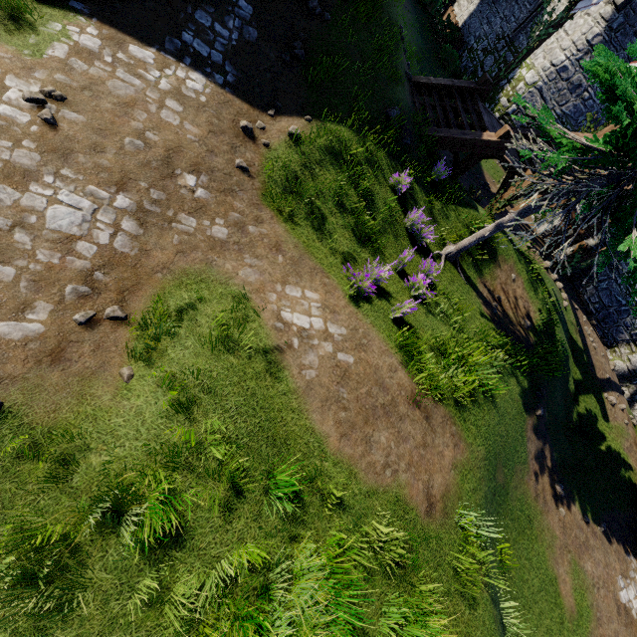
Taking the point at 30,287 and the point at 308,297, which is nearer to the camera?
the point at 30,287

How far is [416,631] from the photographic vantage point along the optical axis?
4258 mm

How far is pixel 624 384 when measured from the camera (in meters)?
16.1

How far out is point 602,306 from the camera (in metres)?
16.2

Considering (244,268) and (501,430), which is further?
(501,430)

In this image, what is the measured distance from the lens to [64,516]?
11.2ft

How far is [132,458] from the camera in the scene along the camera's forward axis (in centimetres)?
376

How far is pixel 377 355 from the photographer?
6133 millimetres

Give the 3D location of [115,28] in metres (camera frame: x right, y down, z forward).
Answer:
(-3.74, -5.36, 5.88)

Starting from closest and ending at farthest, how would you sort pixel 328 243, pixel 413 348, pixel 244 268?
pixel 244 268 → pixel 413 348 → pixel 328 243

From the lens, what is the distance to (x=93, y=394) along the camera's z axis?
13.4ft

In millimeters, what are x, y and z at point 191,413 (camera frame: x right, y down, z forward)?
(-1656, 1240, 4156)

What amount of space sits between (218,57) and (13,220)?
5.44 meters

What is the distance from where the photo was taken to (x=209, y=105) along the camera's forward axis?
21.3ft

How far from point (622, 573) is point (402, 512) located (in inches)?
401

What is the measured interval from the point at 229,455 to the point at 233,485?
36 centimetres

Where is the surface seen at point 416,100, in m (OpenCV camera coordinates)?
(3.50, -7.81, 11.38)

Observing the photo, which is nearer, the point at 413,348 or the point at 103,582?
the point at 103,582

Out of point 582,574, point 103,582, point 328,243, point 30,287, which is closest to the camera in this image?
point 103,582

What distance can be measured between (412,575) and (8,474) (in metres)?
5.34

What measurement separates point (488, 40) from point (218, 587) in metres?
31.1

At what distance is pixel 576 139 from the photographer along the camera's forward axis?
6.88 metres

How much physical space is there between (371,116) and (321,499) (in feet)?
29.7
